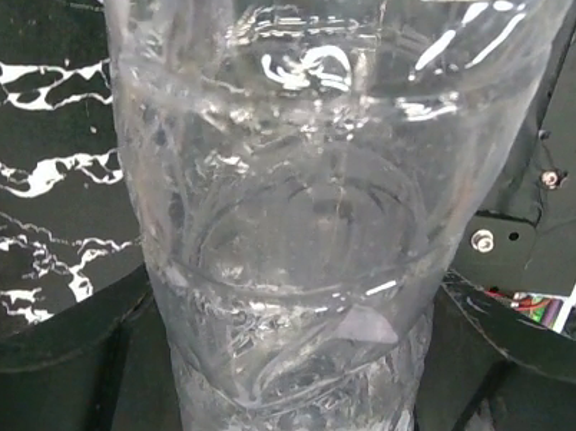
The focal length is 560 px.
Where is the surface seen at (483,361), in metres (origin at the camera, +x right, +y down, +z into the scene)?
(0.029, 0.021, 0.082)

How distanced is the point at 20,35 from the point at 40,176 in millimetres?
82

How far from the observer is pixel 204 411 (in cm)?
11.1

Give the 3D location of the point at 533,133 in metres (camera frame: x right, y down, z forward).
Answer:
(0.143, -0.047, 0.315)

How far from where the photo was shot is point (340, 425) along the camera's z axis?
0.350 ft

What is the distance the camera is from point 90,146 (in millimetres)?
324

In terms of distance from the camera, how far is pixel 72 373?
0.07 meters

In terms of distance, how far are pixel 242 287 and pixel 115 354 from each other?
0.02 metres

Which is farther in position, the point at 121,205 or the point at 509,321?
the point at 121,205

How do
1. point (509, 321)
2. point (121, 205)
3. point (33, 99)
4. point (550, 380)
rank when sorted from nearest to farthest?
point (550, 380)
point (509, 321)
point (33, 99)
point (121, 205)

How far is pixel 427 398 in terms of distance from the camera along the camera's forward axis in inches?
4.34

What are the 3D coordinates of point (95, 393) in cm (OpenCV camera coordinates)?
(-2.6, 2.4, 7.9)

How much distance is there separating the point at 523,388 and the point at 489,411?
0.01 metres

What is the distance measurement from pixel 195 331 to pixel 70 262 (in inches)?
11.14

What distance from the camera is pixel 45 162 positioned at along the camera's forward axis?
0.33 m

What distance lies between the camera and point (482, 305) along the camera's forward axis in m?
0.10

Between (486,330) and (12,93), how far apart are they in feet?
0.99

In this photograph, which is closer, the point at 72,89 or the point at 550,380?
the point at 550,380

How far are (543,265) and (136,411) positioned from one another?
0.32 m

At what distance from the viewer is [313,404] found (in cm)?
10.3

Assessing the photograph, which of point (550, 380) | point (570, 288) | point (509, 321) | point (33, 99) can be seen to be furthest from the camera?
point (570, 288)

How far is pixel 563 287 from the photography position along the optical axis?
363mm

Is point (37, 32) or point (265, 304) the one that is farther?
point (37, 32)
